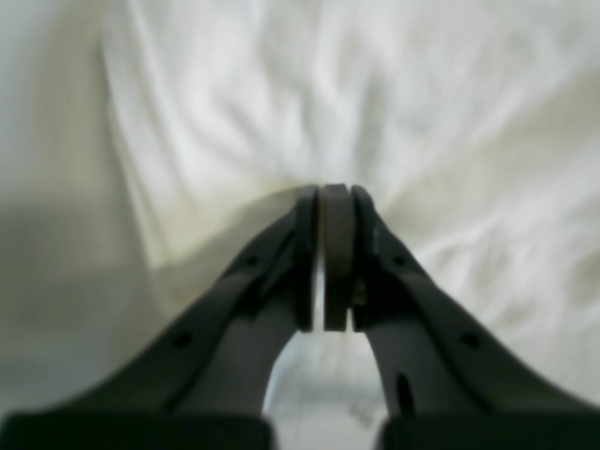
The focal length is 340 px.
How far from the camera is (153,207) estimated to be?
0.138 m

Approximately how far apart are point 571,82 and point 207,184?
127 millimetres

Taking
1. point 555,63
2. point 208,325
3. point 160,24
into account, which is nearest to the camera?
point 208,325

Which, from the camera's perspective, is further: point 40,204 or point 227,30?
point 40,204

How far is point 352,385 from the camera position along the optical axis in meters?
0.134

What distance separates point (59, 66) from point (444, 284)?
0.165m

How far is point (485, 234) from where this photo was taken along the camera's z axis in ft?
0.368

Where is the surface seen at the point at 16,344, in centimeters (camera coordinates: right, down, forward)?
(-13.0, 5.5, 16.6)

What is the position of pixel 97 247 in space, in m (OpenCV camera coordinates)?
(-0.082, 0.009, 0.147)

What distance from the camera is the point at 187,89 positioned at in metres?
0.127

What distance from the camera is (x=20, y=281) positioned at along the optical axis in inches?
6.25

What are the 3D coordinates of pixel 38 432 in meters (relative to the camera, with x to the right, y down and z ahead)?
(-0.031, 0.025, 0.042)

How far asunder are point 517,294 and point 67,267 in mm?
179

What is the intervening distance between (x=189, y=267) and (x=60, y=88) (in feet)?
0.274

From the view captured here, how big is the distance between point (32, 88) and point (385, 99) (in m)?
0.135

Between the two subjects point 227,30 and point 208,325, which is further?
point 227,30

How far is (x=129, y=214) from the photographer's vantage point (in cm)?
14.1

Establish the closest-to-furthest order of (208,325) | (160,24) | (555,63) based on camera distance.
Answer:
(208,325) < (555,63) < (160,24)

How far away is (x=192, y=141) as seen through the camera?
13.0 centimetres

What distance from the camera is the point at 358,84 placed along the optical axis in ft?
0.371

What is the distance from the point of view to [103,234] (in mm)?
145

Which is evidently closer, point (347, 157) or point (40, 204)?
point (347, 157)

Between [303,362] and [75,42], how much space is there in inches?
5.87
